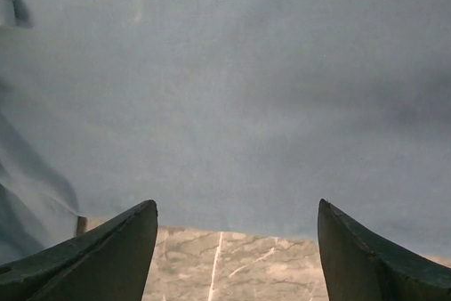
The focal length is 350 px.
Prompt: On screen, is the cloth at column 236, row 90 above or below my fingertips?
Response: Above

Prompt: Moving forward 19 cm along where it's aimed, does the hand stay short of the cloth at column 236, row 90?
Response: No

